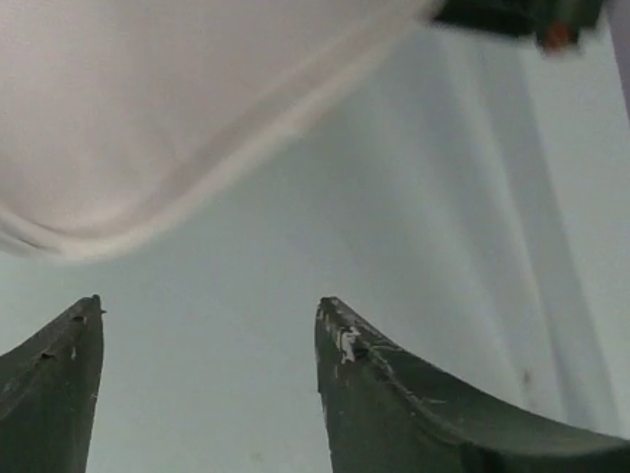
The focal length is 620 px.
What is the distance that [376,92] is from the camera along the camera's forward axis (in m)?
0.391

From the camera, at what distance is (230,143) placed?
0.194 m

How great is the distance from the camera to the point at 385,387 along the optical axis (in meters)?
0.093

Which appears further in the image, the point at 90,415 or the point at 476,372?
the point at 476,372

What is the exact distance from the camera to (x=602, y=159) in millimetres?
629

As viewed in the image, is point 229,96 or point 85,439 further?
point 229,96

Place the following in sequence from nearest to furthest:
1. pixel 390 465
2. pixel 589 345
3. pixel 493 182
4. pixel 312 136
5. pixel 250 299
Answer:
pixel 390 465
pixel 250 299
pixel 312 136
pixel 493 182
pixel 589 345

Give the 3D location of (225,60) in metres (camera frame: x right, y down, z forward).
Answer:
(-0.029, -0.056, 0.195)

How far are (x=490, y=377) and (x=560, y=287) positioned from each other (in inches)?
5.08

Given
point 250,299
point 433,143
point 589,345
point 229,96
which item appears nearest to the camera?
point 229,96

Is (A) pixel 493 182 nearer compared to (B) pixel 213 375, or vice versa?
(B) pixel 213 375

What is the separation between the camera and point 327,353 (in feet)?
0.442

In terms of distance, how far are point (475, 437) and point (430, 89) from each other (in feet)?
1.267

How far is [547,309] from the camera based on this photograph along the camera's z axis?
534mm

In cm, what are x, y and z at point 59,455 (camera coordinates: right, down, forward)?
(-4.4, 3.8, 10.0)

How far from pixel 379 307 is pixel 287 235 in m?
0.086

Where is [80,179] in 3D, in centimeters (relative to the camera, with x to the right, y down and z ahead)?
(-6.3, -1.5, 15.7)

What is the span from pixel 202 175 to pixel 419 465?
12.7 cm

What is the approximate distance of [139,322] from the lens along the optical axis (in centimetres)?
26.4

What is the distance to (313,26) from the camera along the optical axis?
0.225 metres

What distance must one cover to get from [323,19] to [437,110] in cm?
22.4

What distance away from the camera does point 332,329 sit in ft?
0.427

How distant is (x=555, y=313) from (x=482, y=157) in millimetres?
158
